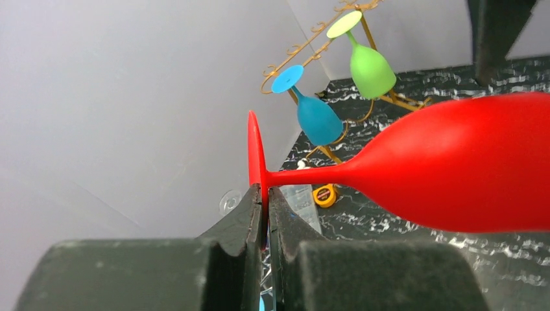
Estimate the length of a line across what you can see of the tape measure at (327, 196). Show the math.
Actual size ≈ 6.1 cm
Endpoints: (315, 201), (337, 192)
Size in pixels = √((337 - 315)² + (201 - 192)²) = 24 px
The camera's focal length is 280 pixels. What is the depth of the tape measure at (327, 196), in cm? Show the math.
Distance = focal length × actual size / size in pixels = 280 × 6.1 / 24 = 71.2 cm
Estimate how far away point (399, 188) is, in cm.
14.6
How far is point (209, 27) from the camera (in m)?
0.718
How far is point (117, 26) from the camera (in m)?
0.567
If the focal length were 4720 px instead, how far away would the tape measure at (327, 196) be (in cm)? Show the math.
Distance = focal length × actual size / size in pixels = 4720 × 6.1 / 24 = 1199.7 cm
